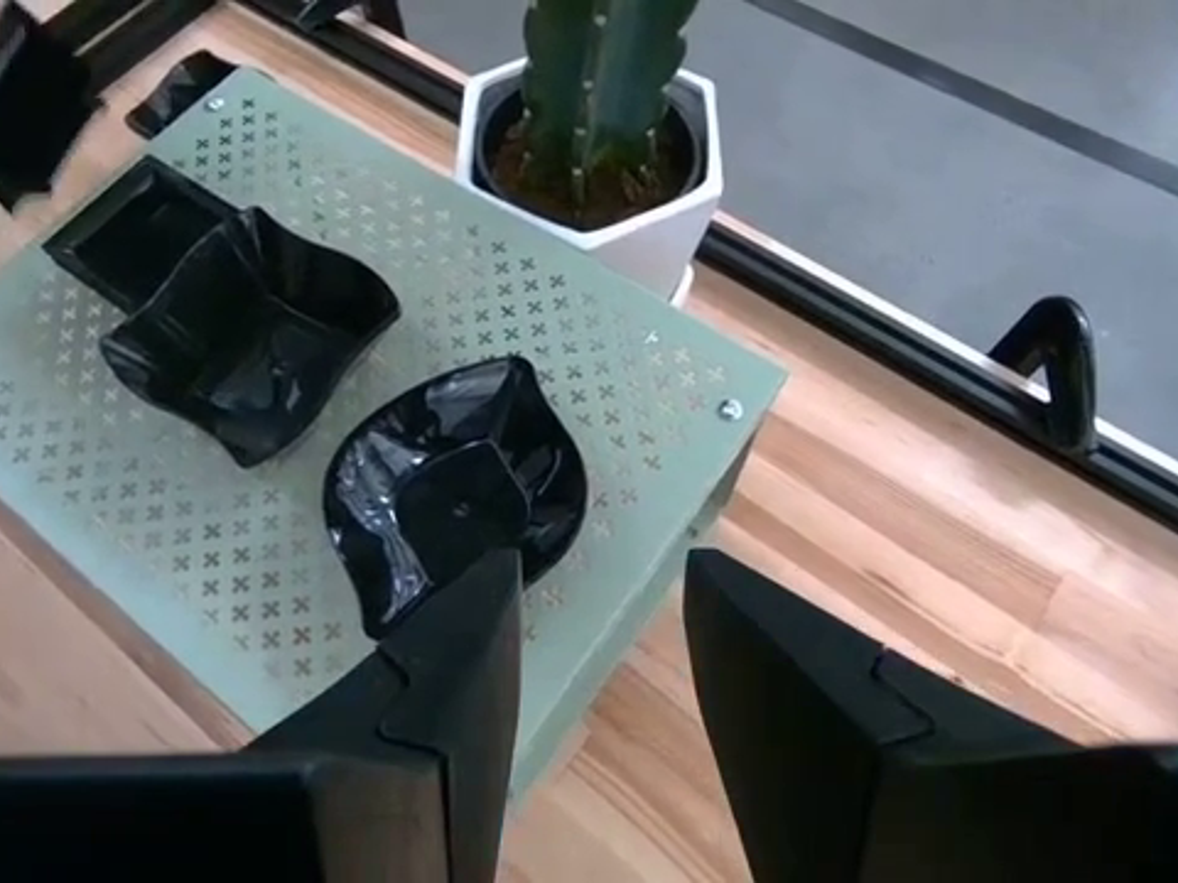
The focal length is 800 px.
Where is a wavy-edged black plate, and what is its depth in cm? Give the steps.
Position in the image: (455, 474)
Edge pixels: (332, 536), (576, 445)
Size in pixels = sqrt((576 - 332)^2 + (536 - 445)^2) = 260 px
Actual size: about 8.9 cm
Depth = focal length * actual size / size in pixels = 800 * 8.9 / 260 = 27.4 cm
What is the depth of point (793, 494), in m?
0.46
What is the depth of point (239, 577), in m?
0.29
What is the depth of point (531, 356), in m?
0.33
